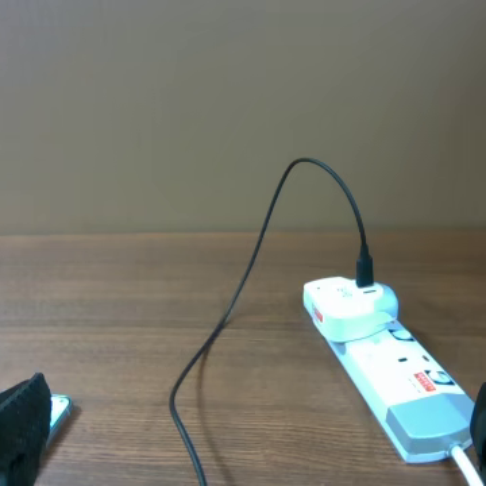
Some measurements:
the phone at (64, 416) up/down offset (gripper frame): 18.8 cm down
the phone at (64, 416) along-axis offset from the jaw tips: 17.4 cm
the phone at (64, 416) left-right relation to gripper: Left
